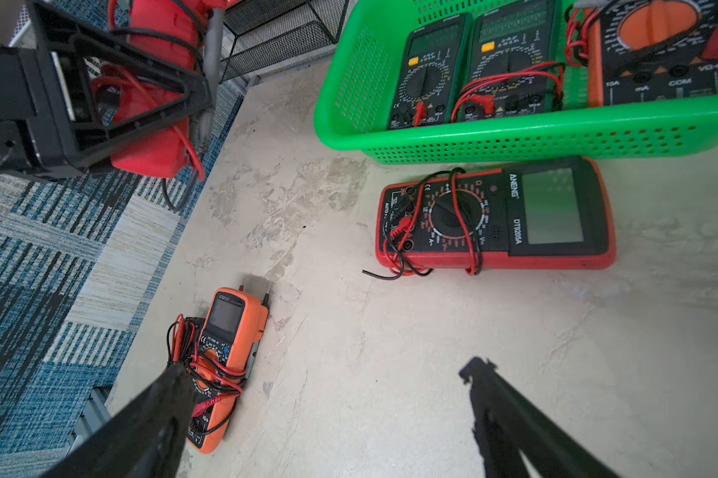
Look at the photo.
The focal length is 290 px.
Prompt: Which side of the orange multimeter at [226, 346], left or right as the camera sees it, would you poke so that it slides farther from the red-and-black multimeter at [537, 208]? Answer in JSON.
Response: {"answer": "right"}

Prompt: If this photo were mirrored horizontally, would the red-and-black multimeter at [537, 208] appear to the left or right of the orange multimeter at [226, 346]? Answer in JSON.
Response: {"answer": "left"}

